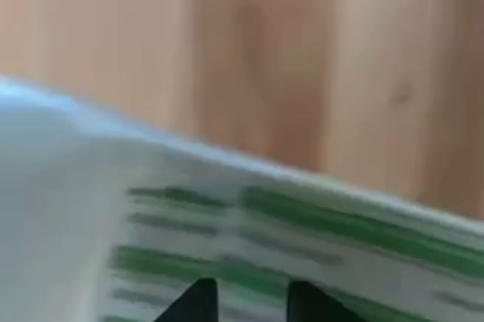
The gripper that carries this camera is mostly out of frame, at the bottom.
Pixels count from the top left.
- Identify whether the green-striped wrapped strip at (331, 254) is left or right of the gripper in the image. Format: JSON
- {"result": "right"}
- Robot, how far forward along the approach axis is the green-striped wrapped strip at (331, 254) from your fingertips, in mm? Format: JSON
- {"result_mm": 14}
